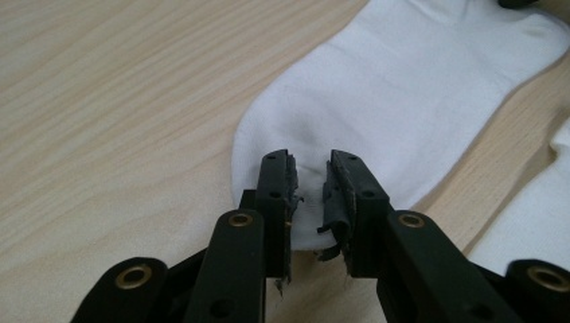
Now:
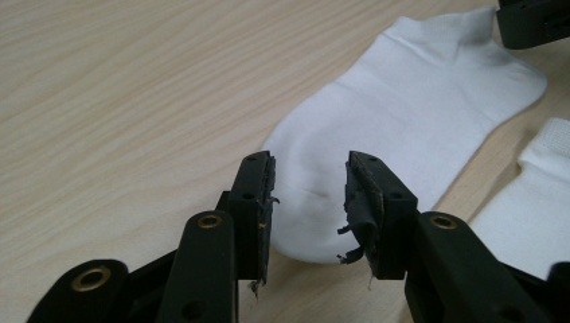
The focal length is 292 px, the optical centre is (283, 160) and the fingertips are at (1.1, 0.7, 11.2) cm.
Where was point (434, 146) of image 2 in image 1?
[443, 111]
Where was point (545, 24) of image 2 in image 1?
out of view
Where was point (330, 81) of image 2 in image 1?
[321, 42]
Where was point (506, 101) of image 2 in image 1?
[525, 59]
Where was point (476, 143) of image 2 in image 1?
[493, 104]
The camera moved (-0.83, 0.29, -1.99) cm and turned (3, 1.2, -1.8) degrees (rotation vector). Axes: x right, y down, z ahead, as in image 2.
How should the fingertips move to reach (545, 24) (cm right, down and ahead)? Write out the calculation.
Same point in image 1: out of view, so can't triangulate
Depth by eye: about 14.3 cm
Right of the camera = (x - centre x) * depth / focal length = (545 - 283) * 14.3 / 292 = 12.8 cm
Down from the camera = (y - centre y) * depth / focal length = (24 - 160) * 14.3 / 292 = -6.7 cm
From the fingertips = (right, down, depth) - fingertips = (12.8, -6.7, 14.3) - (1.1, 0.7, 11.2) = (11.7, -7.4, 3.1) cm
Would the fingertips close on that exact spot? no
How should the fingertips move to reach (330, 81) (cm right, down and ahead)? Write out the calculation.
Same point in image 1: (321, 42)
Lens distortion: too large to triangulate
Depth by eye: about 17.0 cm
Right of the camera = (x - centre x) * depth / focal length = (330 - 283) * 17.0 / 292 = 2.7 cm
Down from the camera = (y - centre y) * depth / focal length = (81 - 160) * 17.0 / 292 = -4.6 cm
From the fingertips = (right, down, depth) - fingertips = (2.7, -4.6, 17.0) - (1.1, 0.7, 11.2) = (1.6, -5.3, 5.8) cm
Would the fingertips close on that exact spot? no
